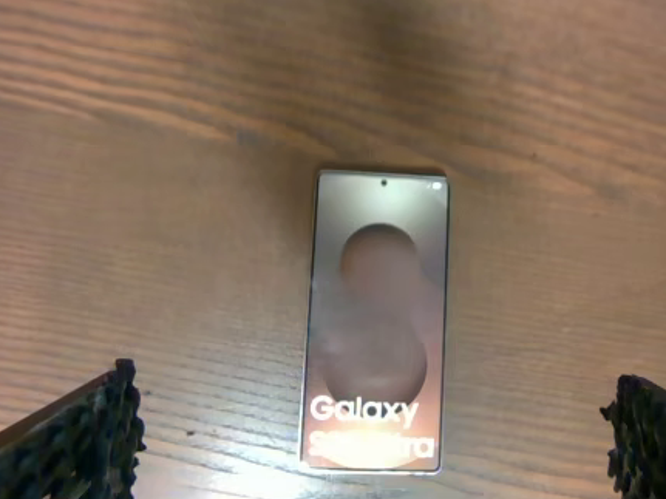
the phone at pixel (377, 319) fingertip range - 18.5 cm
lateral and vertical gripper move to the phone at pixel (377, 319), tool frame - 0.6 cm to the left, 9.7 cm down
